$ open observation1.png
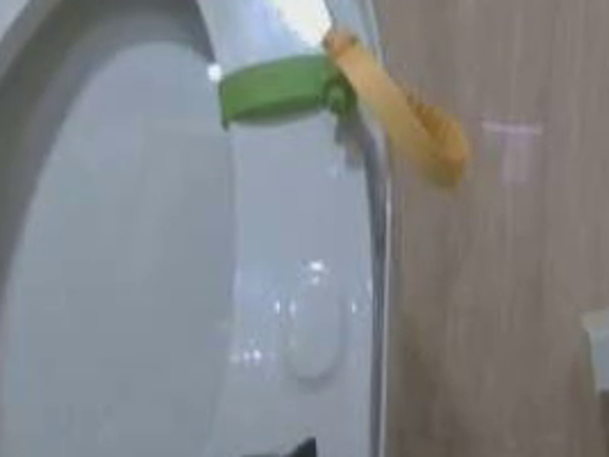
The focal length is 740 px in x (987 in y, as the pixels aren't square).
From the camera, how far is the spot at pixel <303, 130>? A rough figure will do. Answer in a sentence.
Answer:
The photo places the spot at pixel <303, 130> at a depth of 41 cm.
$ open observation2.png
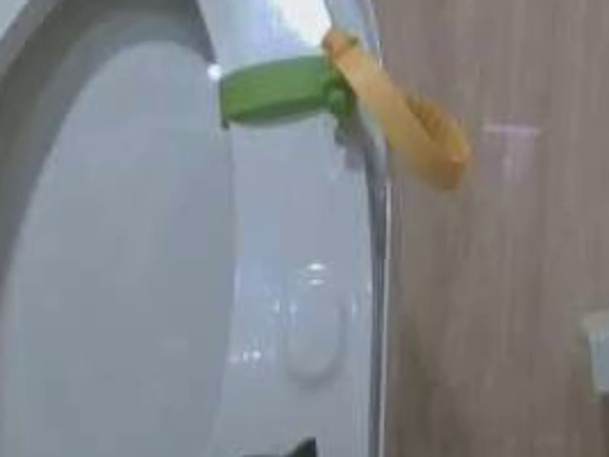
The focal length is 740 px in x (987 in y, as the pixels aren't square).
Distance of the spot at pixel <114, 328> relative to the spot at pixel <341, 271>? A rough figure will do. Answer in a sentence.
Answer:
The Euclidean distance from the spot at pixel <341, 271> to the spot at pixel <114, 328> measures 18 cm.
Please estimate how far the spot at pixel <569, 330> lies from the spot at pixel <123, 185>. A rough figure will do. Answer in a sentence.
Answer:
The direct distance between the spot at pixel <569, 330> and the spot at pixel <123, 185> works out to 40 cm.
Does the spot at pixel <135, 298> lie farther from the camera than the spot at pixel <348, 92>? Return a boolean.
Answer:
True
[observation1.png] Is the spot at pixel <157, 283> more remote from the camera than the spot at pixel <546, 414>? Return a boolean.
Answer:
False
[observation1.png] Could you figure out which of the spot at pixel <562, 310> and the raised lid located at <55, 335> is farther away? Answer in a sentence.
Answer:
Between the spot at pixel <562, 310> and the raised lid located at <55, 335>, the one lying at greater depth is the spot at pixel <562, 310>.
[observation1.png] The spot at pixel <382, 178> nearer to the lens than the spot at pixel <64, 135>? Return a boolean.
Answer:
True
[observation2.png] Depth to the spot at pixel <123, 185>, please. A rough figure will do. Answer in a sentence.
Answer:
The spot at pixel <123, 185> sits 51 cm from the camera.
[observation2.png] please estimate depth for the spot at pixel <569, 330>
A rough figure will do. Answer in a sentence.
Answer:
The distance between the lens and the spot at pixel <569, 330> is 65 cm.
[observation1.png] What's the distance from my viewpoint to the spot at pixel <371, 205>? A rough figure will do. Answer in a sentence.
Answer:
Seen from the camera, the spot at pixel <371, 205> lies at a depth of 38 cm.
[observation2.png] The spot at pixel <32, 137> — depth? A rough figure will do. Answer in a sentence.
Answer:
The z-distance from the camera to the spot at pixel <32, 137> is 52 cm.
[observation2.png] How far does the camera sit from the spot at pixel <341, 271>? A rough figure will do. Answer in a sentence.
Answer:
The spot at pixel <341, 271> is at a depth of 37 cm.
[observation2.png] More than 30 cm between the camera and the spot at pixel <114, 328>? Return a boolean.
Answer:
True
